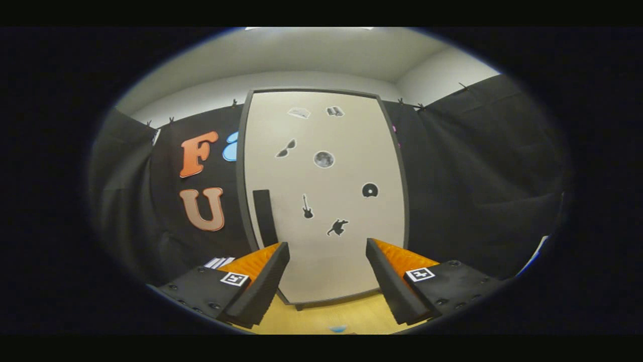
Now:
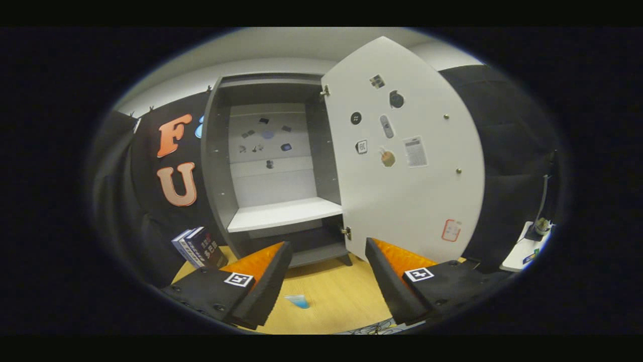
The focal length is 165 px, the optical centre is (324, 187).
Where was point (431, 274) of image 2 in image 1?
on the gripper
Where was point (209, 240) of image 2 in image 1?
hidden
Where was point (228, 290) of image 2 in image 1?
on the gripper
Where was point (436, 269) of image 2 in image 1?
on the gripper
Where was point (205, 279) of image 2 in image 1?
on the gripper
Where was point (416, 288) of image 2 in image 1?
on the gripper
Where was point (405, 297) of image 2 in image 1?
on the gripper
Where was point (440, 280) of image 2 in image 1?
on the gripper
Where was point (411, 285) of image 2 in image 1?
on the gripper
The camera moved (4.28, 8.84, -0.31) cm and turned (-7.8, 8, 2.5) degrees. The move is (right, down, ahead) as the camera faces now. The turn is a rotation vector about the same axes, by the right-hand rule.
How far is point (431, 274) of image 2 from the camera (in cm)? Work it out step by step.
Match in image 1: it moves with the camera, so can't triangulate
Depth ≈ 6.8 cm
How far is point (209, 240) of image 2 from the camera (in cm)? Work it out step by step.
Match in image 1: hidden, so can't triangulate
Depth ≈ 49.0 cm
